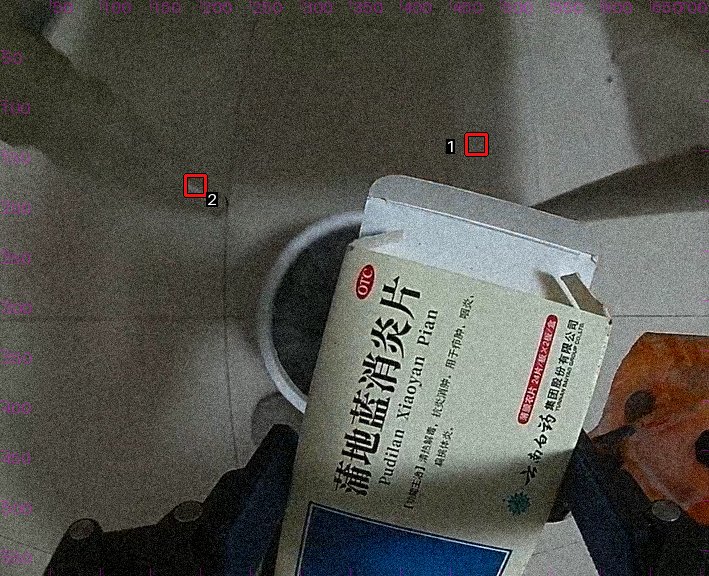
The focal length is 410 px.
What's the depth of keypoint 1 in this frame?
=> Approx. 71.3 centimetres
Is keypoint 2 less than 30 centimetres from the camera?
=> Nope
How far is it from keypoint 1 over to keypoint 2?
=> Approx. 50.3 centimetres
